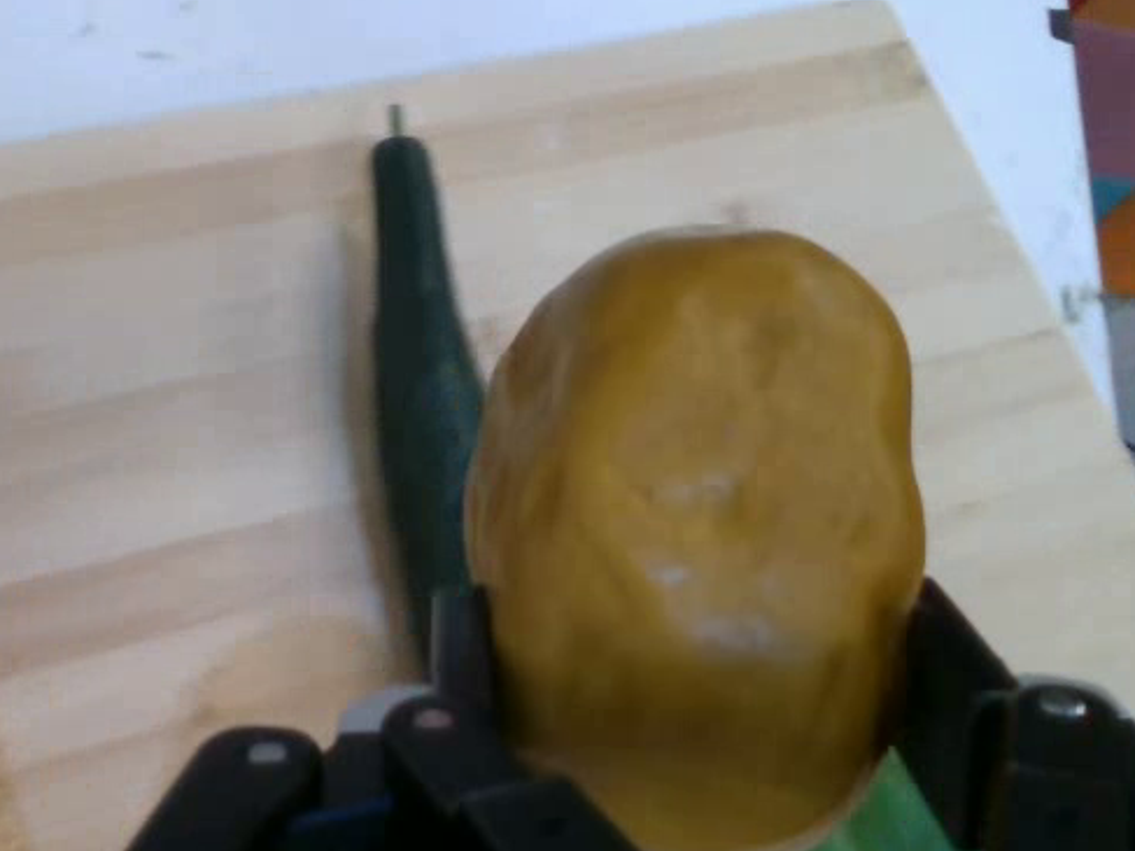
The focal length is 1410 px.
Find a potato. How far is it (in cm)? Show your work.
Pixel: (700, 537)
Endpoints: (490, 604), (924, 543)
Size in pixels = √((924 - 490)² + (604 - 543)²) = 438 px
Physical size ≈ 5.2 cm
Depth = focal length × physical size / size in pixels = 1410 × 5.2 / 438 = 16.7 cm
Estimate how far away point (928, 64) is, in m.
0.52
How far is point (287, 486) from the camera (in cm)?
40.5
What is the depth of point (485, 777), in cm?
12.4
